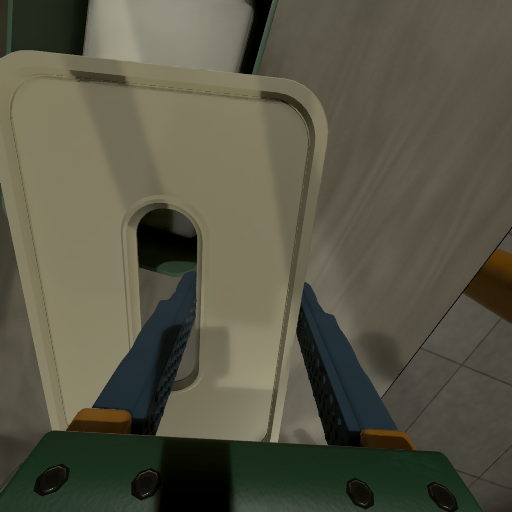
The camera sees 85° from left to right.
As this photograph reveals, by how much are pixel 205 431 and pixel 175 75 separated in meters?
0.183

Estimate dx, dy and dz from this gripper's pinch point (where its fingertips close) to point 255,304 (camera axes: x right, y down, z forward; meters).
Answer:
(0.005, 0.004, -0.029)

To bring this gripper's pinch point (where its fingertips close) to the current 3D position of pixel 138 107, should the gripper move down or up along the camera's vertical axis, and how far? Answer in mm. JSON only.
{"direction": "up", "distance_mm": 78}

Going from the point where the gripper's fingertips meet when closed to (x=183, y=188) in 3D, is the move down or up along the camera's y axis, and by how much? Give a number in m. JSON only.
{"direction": "up", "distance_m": 0.049}

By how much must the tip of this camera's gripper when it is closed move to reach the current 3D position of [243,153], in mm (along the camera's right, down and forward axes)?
(0, -62, -52)

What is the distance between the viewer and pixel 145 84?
10.5 cm

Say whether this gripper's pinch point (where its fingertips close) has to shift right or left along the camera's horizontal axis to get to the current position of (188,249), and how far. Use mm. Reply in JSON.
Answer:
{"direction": "left", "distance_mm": 48}

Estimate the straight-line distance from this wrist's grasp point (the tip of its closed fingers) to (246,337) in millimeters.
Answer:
32

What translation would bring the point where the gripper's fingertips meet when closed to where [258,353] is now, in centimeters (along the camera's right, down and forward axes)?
(0.7, 3.2, -1.9)

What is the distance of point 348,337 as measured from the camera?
13.85 inches

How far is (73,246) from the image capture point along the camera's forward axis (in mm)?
127

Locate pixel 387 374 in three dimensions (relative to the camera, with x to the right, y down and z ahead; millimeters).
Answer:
(176, 159, 373)

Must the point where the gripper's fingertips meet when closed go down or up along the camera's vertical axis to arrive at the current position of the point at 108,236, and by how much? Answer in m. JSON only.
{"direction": "up", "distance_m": 0.029}

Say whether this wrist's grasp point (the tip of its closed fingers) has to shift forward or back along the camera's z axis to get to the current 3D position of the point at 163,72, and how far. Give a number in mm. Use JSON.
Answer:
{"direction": "back", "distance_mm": 66}

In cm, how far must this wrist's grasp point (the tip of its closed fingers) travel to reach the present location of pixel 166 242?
9.2

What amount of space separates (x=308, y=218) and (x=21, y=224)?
0.123 meters

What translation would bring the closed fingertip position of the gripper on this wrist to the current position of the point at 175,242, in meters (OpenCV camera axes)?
(-0.061, -0.031, 0.061)

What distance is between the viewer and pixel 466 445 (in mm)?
1500

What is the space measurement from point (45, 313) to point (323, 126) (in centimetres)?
15.5

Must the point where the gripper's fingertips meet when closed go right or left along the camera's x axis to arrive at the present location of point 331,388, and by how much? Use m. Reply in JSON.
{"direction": "right", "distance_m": 0.029}
